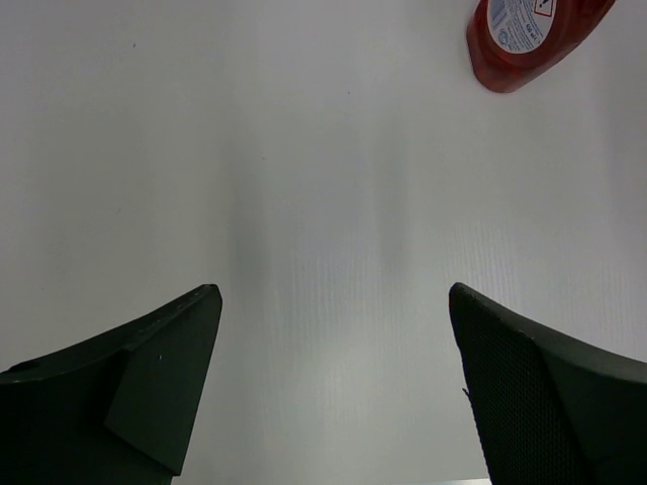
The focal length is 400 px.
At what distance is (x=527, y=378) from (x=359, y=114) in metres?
0.303

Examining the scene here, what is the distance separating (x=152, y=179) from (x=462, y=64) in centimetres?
29.8

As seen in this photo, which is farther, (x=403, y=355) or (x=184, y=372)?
(x=403, y=355)

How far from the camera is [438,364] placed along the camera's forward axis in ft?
1.146

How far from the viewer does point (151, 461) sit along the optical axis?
9.5 cm

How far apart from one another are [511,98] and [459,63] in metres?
0.057

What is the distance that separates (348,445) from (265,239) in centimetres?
19.6

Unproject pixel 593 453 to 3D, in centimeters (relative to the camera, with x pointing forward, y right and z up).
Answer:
(6.6, 4.5, -3.6)

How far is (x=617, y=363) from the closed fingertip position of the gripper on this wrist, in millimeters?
92

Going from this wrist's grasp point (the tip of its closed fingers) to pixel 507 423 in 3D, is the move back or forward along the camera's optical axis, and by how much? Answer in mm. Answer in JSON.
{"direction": "back", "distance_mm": 51}

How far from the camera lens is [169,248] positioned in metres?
0.348

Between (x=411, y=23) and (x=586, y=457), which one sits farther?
(x=411, y=23)

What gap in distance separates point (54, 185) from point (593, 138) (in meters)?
0.488

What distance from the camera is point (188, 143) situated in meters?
0.350

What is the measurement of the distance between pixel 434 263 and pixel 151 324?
0.939ft

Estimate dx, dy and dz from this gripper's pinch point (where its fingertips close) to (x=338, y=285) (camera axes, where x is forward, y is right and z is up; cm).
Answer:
(20.0, 0.7, -1.8)

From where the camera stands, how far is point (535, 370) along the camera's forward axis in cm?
8.4

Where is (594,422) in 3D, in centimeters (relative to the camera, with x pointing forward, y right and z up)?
(6.5, 4.4, -3.0)

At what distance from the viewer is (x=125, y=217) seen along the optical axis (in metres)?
0.348

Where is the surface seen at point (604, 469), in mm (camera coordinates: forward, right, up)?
(67, 47, -39)

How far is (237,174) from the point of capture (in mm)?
350

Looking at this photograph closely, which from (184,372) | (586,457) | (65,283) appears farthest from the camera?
(65,283)

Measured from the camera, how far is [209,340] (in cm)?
13.8

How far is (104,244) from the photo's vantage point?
0.347 m

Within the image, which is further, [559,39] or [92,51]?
[92,51]

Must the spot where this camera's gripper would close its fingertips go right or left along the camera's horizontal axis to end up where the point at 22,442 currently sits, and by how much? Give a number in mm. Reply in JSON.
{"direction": "left", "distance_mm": 48}

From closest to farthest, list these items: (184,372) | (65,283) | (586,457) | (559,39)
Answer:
(586,457) < (184,372) < (559,39) < (65,283)
